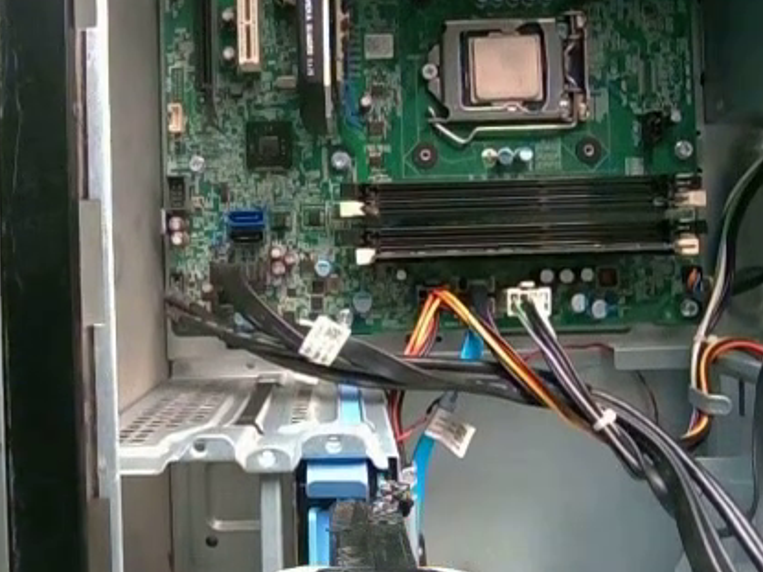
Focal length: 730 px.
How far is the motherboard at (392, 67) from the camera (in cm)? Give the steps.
Physical size ~ 24.4 cm
Opposite edges: (164, 72), (692, 61)
Size in the image = sqrt((692 - 164)**2 + (72 - 61)**2) = 528 px
Distance from the camera = focal length * physical size / size in the image = 730 * 24.4 / 528 = 33.7 cm
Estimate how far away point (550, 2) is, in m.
0.333
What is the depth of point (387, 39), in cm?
33.5
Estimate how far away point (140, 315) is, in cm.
30.2
